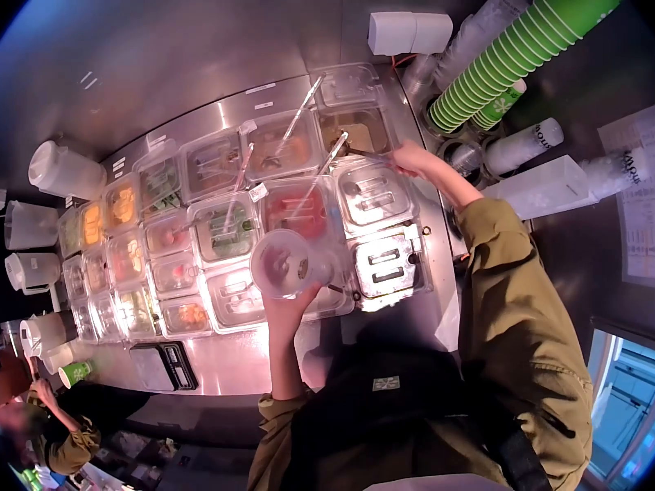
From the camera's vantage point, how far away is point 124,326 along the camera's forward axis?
54.5cm

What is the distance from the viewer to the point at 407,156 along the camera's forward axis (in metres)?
0.38

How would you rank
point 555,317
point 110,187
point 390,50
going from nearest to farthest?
1. point 555,317
2. point 390,50
3. point 110,187

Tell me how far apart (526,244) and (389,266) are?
1.037 feet

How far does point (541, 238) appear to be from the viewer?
0.54 m

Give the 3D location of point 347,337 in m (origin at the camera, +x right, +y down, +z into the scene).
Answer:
(0.048, 0.216, 0.564)

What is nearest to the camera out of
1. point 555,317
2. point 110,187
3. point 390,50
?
point 555,317

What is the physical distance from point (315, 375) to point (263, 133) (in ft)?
1.99

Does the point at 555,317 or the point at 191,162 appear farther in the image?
the point at 191,162

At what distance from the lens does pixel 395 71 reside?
560 mm

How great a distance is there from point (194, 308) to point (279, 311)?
42.0cm

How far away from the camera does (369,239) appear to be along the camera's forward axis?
0.55 m

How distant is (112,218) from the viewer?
1.832ft

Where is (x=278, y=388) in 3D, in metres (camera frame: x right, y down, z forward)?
(-0.079, 0.227, 0.350)

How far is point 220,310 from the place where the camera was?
57.2 cm

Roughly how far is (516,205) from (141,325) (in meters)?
0.95

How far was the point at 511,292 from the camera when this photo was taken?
0.775 ft

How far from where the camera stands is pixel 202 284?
1.802 ft

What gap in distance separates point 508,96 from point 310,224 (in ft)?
1.89

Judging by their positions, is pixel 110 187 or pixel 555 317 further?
pixel 110 187

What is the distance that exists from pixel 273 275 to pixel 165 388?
0.55 meters

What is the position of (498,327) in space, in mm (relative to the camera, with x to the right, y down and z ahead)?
(204, 98, 241)
